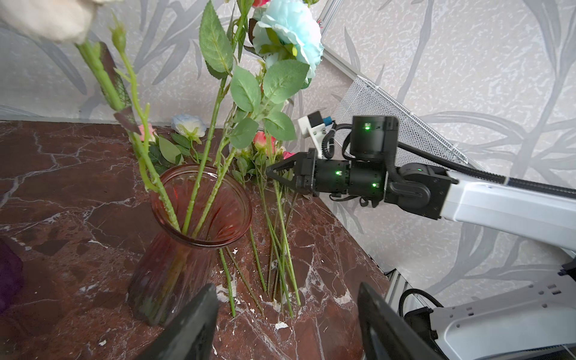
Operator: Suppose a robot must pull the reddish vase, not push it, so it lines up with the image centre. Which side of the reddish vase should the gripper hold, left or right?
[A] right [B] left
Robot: A
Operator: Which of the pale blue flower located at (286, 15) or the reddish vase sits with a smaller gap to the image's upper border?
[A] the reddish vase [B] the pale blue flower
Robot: B
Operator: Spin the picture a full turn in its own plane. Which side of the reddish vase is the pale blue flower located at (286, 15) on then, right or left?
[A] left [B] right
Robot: B
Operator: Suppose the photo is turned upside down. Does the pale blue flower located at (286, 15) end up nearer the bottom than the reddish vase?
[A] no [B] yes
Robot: B
